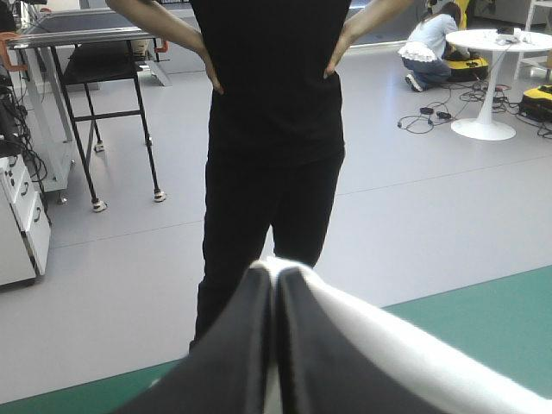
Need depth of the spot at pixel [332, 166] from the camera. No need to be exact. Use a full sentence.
The estimated depth of the spot at pixel [332, 166] from the camera is 1066 millimeters.
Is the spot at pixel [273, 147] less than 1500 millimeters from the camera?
Yep
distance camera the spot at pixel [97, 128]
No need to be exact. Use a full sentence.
The spot at pixel [97, 128] is at a depth of 3869 millimeters.
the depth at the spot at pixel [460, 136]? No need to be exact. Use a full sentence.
Looking through the camera, the spot at pixel [460, 136] is about 3410 millimeters away.
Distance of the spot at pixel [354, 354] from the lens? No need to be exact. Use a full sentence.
The camera is separated from the spot at pixel [354, 354] by 75 millimeters.
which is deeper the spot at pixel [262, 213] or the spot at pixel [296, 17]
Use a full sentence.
In terms of distance to the camera, between the spot at pixel [262, 213] and the spot at pixel [296, 17] the larger belongs to the spot at pixel [262, 213].
